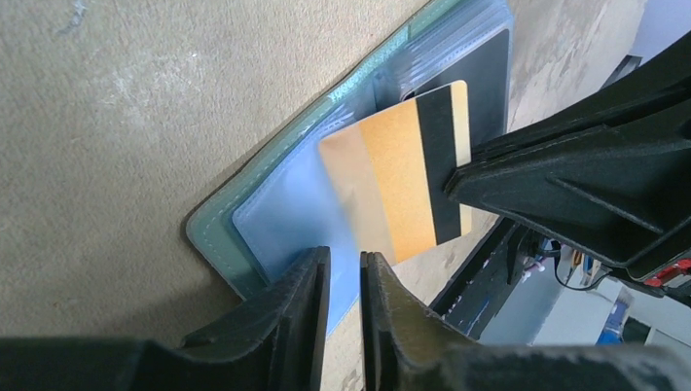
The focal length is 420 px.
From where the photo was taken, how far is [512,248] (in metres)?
0.387

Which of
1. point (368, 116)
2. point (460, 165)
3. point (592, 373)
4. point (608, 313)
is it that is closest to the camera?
point (592, 373)

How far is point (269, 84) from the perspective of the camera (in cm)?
11.4

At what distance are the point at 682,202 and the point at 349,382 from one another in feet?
0.602

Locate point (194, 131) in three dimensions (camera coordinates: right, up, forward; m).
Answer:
(-0.037, 0.016, 0.103)

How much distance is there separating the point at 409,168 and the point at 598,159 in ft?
0.224

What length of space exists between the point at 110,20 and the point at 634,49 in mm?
681

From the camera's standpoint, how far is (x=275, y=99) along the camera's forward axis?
0.388ft

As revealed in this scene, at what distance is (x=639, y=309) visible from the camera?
7.845ft

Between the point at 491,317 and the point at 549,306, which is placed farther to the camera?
the point at 549,306

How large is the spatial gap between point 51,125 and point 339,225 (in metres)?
0.095

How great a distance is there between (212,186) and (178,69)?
1.26 inches

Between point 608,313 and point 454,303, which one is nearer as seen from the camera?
point 454,303

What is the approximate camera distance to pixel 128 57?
8.6 centimetres

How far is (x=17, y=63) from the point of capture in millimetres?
73

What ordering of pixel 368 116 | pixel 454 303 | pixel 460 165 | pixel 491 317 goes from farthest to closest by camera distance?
pixel 491 317 > pixel 454 303 > pixel 460 165 > pixel 368 116

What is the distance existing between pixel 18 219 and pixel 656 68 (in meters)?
0.192

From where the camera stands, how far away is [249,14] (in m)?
0.102

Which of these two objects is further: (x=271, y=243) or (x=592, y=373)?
(x=271, y=243)

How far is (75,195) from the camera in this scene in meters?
0.089

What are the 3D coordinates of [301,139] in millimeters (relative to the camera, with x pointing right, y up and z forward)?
(-13, 17, 128)

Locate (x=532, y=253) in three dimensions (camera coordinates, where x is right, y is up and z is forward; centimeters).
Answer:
(19.1, -5.9, 41.9)

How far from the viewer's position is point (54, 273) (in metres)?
0.092
